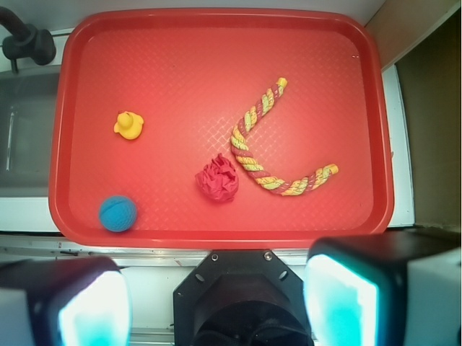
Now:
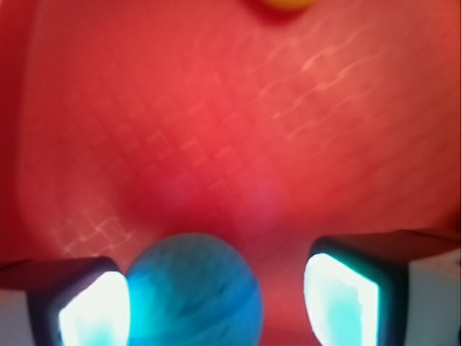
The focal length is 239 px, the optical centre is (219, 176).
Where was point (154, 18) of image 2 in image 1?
[99, 145]
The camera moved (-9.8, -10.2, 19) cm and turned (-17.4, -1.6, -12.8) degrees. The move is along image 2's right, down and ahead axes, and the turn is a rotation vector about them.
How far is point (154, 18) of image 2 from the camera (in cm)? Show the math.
In image 1: (99, 145)
Lens distortion: too large to triangulate
Depth by eye ~ 7.4 cm
